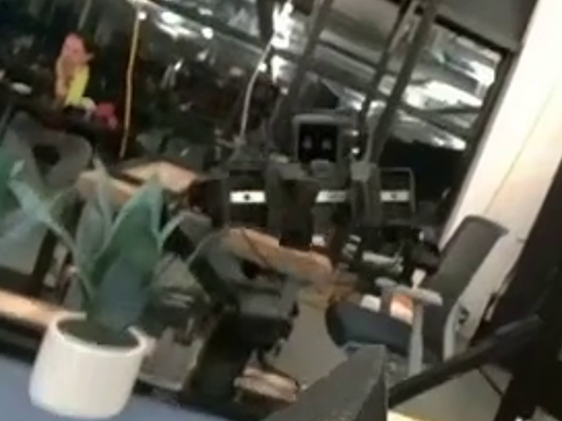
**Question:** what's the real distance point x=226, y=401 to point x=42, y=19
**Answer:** Roughly 3.379 m.

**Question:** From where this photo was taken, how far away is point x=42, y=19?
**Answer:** It's about 3.797 m away.

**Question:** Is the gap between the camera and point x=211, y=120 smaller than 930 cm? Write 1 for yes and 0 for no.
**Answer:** 1

